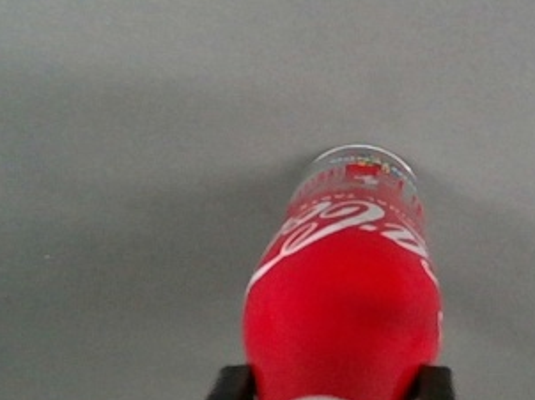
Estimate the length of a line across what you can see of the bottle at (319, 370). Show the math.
Actual size ≈ 3.7 cm
Edges: (248, 364), (417, 379)
Size in pixels = √((417 - 248)² + (379 - 364)²) = 170 px
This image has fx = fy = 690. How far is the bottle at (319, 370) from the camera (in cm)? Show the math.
Depth = focal length · actual size / size in pixels = 690 · 3.7 / 170 = 15.0 cm
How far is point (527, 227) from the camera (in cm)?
28.6
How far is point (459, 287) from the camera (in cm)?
29.2
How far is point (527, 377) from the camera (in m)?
0.302
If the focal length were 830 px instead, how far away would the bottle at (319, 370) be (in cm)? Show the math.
Depth = focal length · actual size / size in pixels = 830 · 3.7 / 170 = 18.1 cm
